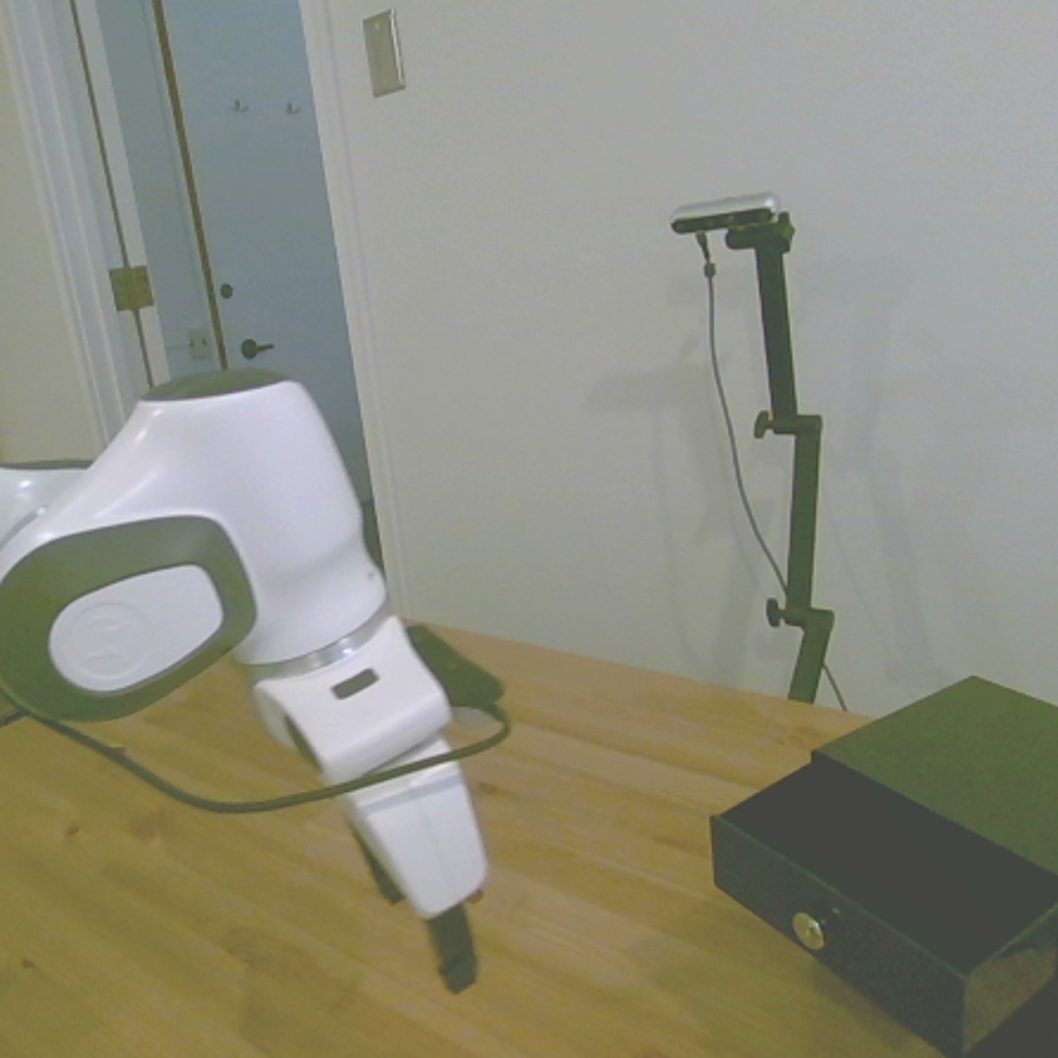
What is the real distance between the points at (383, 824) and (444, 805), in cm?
2.9
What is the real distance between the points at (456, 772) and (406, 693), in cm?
4.1
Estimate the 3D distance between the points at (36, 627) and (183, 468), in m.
0.09
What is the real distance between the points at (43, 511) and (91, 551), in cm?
6.9
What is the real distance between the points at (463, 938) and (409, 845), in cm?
11.3
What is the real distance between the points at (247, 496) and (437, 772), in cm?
15.0
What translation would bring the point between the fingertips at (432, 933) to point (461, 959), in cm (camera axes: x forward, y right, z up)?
-5.2, 1.5, 1.1
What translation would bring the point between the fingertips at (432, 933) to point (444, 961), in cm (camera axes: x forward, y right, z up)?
-5.8, 0.6, 1.3
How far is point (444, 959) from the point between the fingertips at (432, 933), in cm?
6.0
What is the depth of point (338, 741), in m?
0.41
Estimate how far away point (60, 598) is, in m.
0.37
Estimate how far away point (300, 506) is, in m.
0.42
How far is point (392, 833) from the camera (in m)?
0.41
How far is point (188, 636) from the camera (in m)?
0.39
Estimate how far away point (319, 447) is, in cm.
42.8
